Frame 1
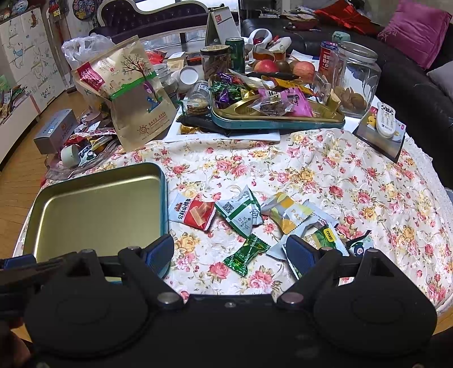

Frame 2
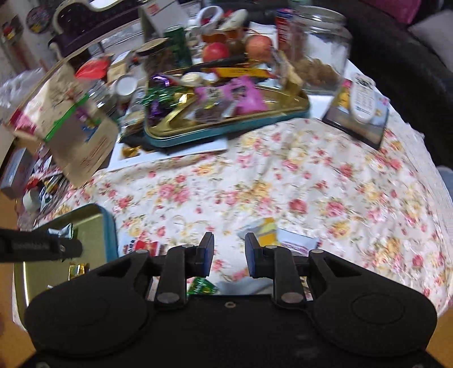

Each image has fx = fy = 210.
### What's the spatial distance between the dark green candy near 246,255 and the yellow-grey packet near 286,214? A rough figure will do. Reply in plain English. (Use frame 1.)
Roughly 73 mm.

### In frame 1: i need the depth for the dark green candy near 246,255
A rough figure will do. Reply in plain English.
The dark green candy near 246,255 sits about 245 mm away.

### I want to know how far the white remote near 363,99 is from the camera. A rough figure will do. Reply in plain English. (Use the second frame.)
Close to 286 mm.

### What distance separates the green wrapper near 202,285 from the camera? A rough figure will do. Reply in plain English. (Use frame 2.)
Depth: 230 mm.

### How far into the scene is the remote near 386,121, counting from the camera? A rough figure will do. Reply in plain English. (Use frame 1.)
Approximately 342 mm.

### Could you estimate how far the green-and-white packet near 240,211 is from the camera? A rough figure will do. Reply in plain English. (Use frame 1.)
That's 270 mm.

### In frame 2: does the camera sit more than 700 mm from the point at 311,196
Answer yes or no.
no

